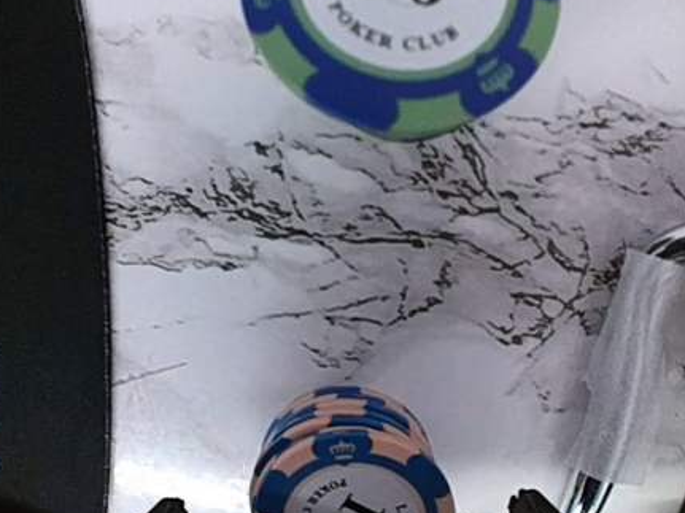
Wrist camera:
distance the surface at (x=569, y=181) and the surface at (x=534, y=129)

approximately 0.014 meters

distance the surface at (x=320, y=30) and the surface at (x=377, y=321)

approximately 0.069 meters

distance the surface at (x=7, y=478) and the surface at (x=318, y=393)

approximately 0.092 meters

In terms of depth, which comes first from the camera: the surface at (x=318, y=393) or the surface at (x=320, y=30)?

the surface at (x=320, y=30)

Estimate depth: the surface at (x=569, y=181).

approximately 0.114 meters

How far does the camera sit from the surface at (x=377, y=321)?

approximately 0.119 meters

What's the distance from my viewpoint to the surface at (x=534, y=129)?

approximately 0.114 meters

